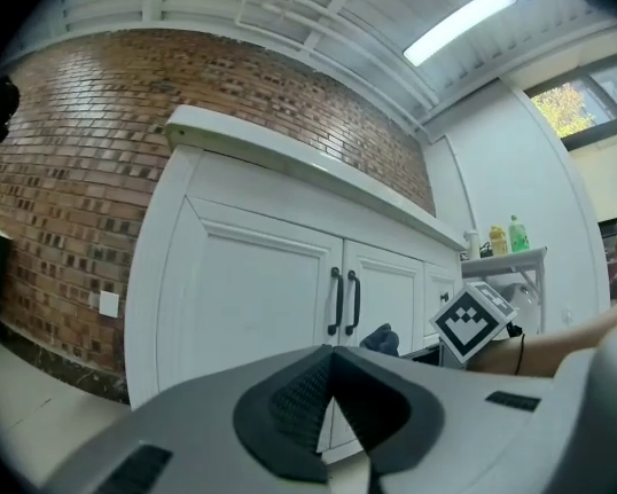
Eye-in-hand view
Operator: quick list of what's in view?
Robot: White cabinet, brick wall, bottles, marker cube, person's arm, ceiling light, window
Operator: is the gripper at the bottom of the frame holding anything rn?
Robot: No, its jaws look empty.
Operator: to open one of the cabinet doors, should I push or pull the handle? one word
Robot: Pull
Operator: what's the real distance the point at [207, 305] to the cabinet doors near [252, 300]
[mm]
Robot: Roughly 70 mm.
